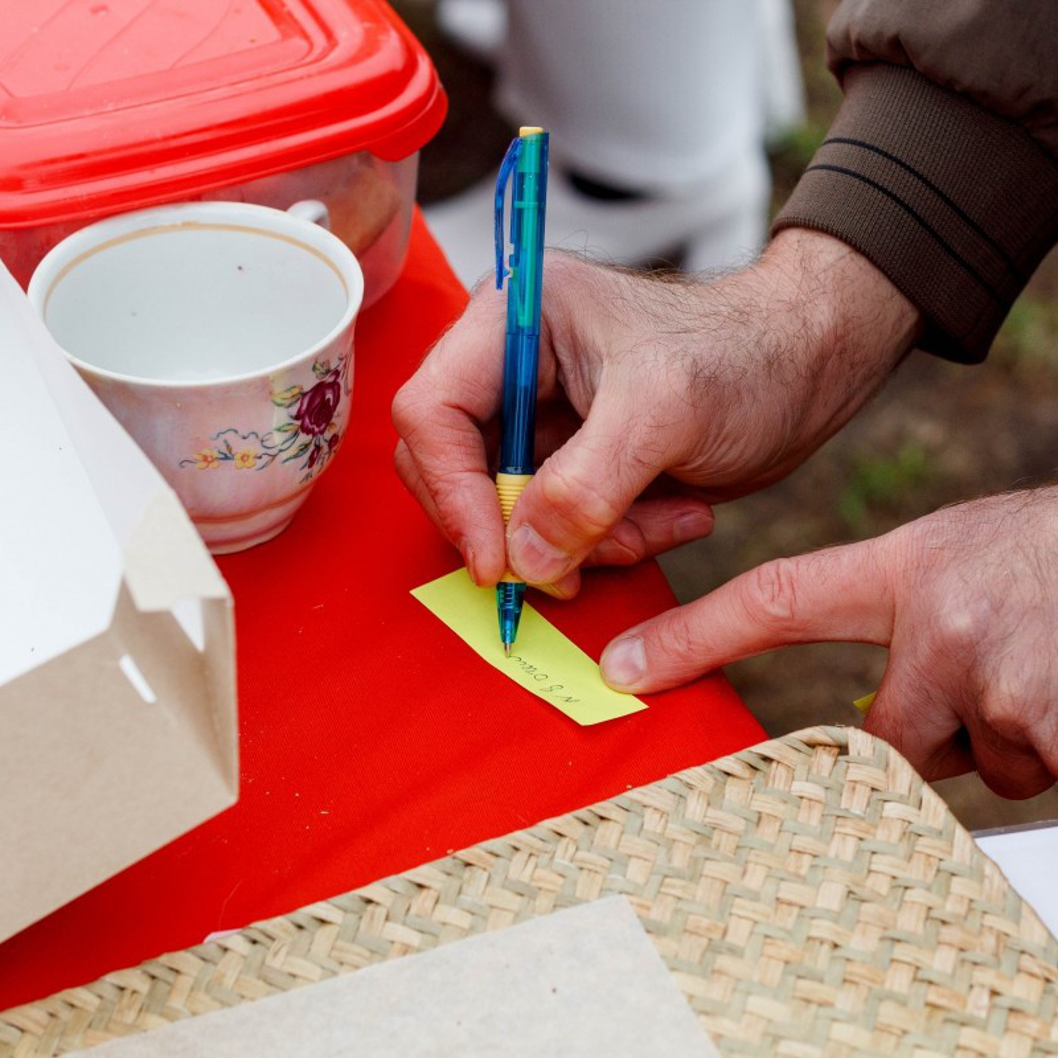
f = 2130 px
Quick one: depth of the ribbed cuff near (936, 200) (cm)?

64.4 centimetres, roughly.

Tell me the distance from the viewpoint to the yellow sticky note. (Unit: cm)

Maybe 53.8 centimetres.

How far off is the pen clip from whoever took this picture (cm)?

The depth is 54.3 centimetres.

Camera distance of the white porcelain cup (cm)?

Roughly 56.9 centimetres from the viewpoint.

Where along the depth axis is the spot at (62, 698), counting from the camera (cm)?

Close to 41.6 centimetres.

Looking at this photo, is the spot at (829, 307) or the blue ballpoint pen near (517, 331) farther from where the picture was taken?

That's the spot at (829, 307).

